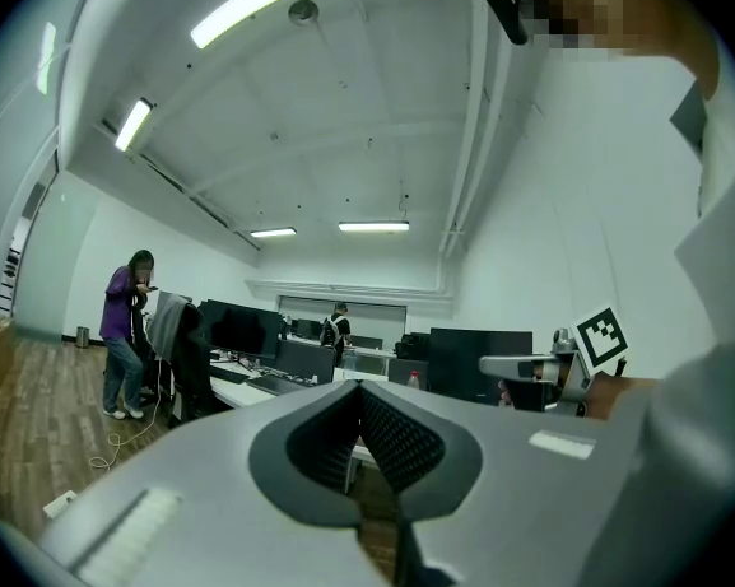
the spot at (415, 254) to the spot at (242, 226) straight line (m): 4.31
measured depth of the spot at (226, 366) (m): 1.13
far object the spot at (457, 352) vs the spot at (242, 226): spot at (242, 226)
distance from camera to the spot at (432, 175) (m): 2.47
